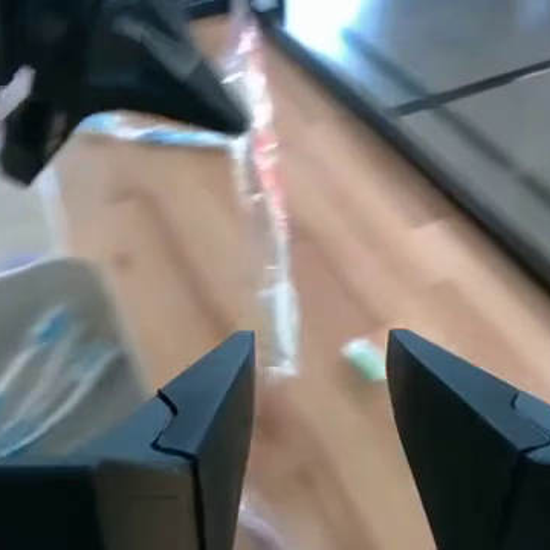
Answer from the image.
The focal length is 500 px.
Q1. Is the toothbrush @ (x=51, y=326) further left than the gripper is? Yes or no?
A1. Yes.

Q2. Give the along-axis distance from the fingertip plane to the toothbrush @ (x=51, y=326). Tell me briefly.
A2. It's 170 mm.

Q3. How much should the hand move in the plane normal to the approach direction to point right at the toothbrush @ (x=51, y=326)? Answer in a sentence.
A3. It's 150 mm left and 79 mm down in the gripper's frame.

